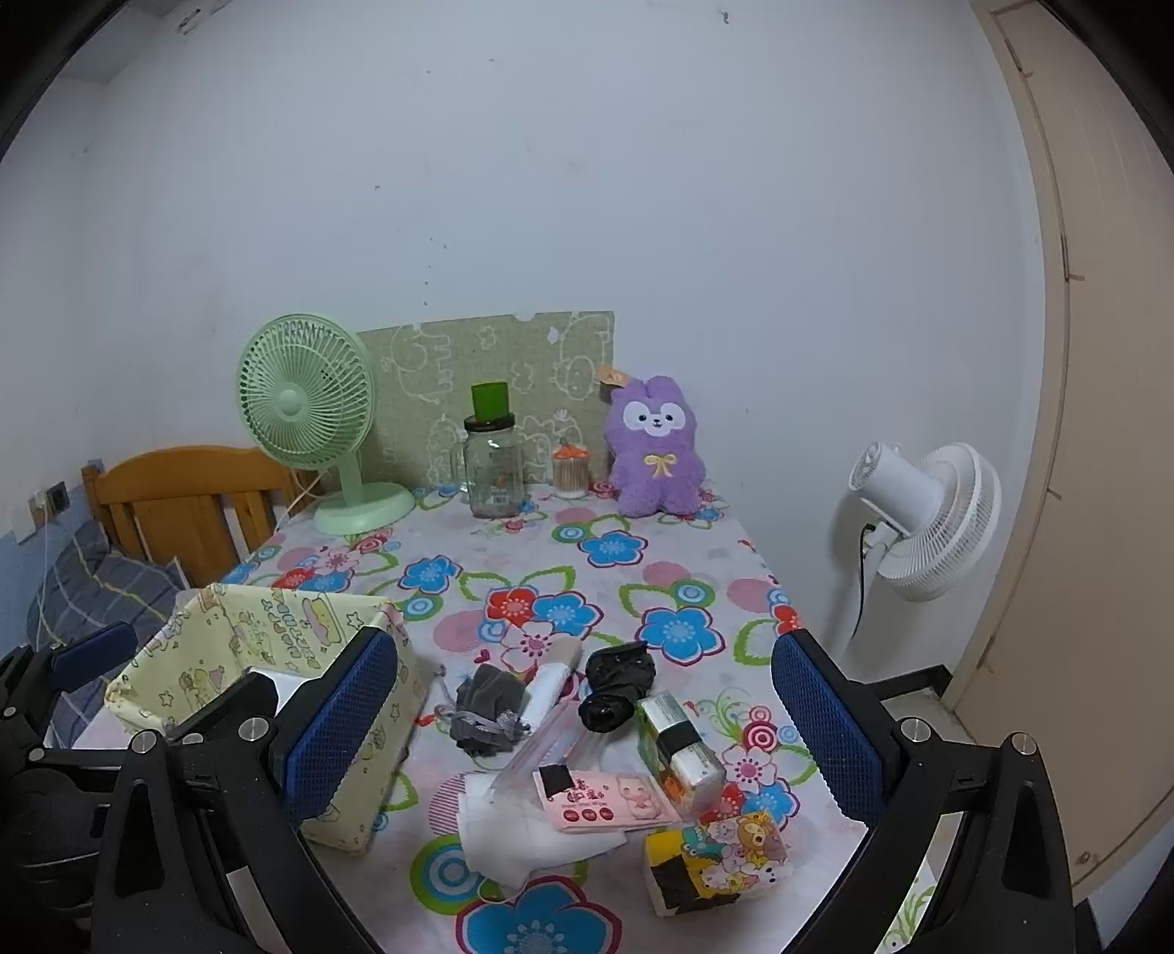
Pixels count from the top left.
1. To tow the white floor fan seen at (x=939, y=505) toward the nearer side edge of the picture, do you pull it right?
yes
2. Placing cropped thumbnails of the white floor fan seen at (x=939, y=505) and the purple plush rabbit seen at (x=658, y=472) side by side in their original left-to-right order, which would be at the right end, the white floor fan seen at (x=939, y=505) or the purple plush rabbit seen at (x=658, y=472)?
the white floor fan
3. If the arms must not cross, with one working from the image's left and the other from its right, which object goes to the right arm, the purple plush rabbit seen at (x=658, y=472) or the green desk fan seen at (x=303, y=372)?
the purple plush rabbit
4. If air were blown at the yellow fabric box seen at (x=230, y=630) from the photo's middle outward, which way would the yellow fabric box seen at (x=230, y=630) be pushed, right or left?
left
